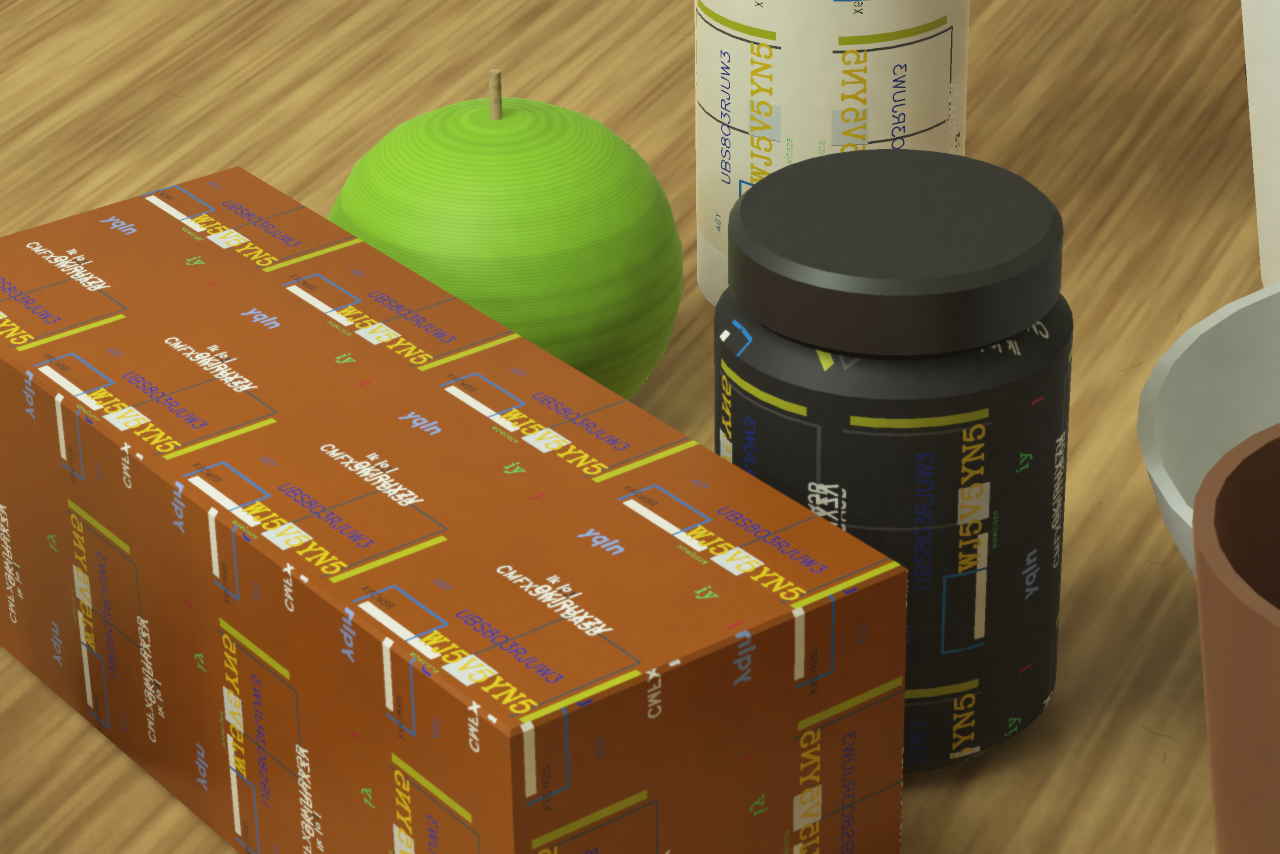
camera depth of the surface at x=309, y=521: 56.0cm.
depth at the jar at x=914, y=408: 57.4cm.
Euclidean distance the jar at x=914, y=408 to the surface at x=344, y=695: 10.7cm.
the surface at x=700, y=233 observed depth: 78.2cm.
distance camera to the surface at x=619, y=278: 69.1cm.
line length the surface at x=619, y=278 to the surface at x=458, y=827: 19.0cm.
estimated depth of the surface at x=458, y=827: 52.6cm.
